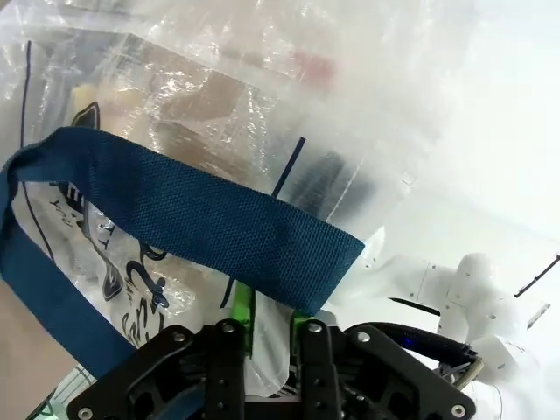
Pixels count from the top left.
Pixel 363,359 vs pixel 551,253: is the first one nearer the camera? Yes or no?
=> Yes.
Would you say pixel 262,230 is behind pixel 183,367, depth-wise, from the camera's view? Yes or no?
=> Yes.
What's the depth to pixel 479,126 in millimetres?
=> 758 mm.
